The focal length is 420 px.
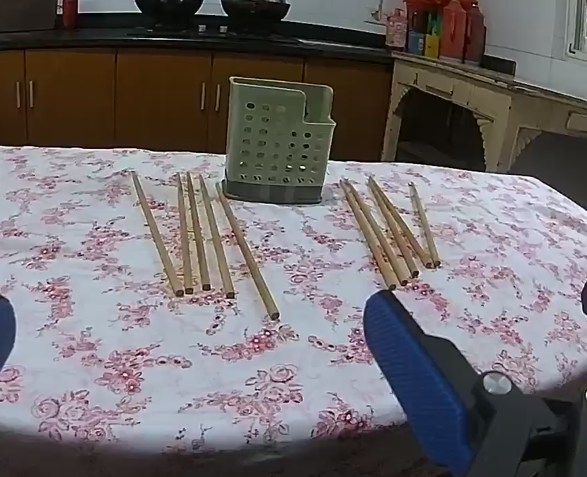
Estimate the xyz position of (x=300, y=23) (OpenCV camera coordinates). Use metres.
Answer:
(0.080, -1.135, 2.049)

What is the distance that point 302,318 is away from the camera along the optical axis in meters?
0.339

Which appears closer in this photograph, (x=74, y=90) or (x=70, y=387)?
(x=70, y=387)

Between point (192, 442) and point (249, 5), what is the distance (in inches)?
70.57

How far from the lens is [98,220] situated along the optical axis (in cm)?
41.3

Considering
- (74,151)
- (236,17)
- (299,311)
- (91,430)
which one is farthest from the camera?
(236,17)

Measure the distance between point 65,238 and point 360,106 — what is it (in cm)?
159.9

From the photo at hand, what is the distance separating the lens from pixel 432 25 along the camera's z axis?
6.877 ft

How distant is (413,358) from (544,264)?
490mm

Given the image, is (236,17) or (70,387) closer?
(70,387)

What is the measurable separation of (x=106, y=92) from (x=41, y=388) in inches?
59.69

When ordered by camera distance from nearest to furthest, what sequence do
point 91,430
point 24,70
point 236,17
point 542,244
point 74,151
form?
point 91,430 < point 542,244 < point 74,151 < point 24,70 < point 236,17

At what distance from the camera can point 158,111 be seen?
1.553 meters

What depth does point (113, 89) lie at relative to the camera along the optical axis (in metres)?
1.456

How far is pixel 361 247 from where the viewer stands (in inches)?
18.15

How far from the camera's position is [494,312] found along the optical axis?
15.16 inches

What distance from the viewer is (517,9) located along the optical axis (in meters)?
1.754

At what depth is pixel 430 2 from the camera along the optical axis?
1.965m

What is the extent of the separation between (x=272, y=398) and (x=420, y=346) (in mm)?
184

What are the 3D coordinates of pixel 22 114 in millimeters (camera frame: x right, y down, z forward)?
(-1086, -490, 1386)

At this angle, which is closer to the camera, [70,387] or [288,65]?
[70,387]

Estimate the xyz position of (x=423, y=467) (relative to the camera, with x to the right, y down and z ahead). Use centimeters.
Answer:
(11.5, 18.6, 29.5)

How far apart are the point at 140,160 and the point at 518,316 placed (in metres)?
0.543
